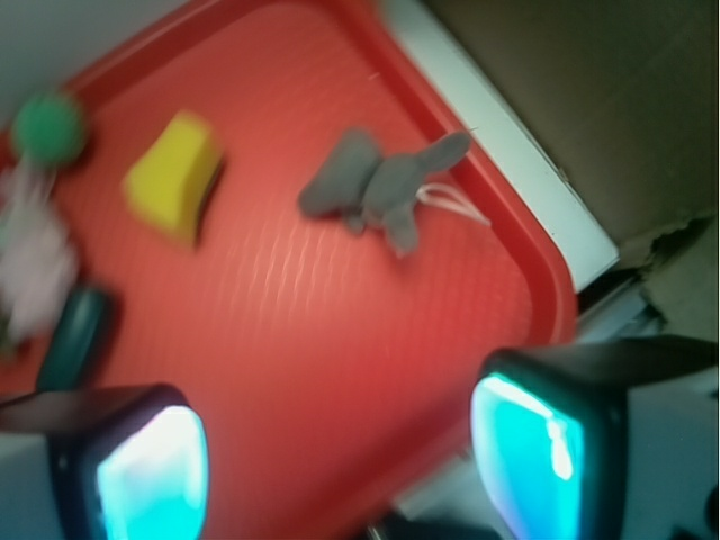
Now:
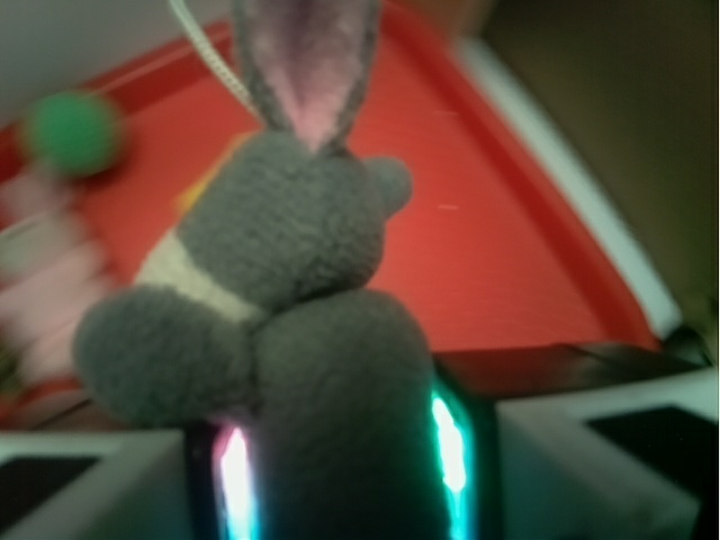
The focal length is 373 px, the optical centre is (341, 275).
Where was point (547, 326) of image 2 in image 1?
[468, 275]
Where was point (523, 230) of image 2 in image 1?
[445, 185]
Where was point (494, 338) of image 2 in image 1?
[414, 287]
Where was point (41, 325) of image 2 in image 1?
[23, 290]
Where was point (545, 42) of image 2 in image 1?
out of view
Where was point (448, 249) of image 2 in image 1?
hidden
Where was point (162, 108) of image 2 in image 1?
[117, 103]
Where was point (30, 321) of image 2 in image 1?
[16, 287]
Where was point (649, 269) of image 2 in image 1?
[586, 216]
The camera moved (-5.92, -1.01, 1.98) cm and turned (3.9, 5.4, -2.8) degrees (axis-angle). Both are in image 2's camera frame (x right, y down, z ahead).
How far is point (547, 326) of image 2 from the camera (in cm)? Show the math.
In image 1: (468, 275)
Lens distortion: small
With the camera's turn undone = (468, 275) rotated by (-3.9, -5.4, 2.8) degrees = (429, 305)
Shift in x = 429 - 547 = -118 px
Pixels from centre = 429 - 341 = 88 px
Depth = (focal length * move right - pixels from centre * move ahead) / shift = (373 * (-5.92) - 88 * 1.98) / (-118) = (-2208.16 - 174.24) / (-118) = -2382.4 / (-118) = 20.2 cm
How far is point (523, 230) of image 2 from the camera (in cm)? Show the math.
In image 1: (445, 185)
Lens distortion: small
With the camera's turn undone = (445, 185) rotated by (-3.9, -5.4, 2.8) degrees = (410, 217)
Shift in x = 410 - 523 = -113 px
Pixels from centre = 410 - 341 = 69 px
Depth = (focal length * move right - pixels from centre * move ahead) / shift = (373 * (-5.92) - 69 * 1.98) / (-113) = (-2208.16 - 136.62) / (-113) = -2344.78 / (-113) = 20.8 cm
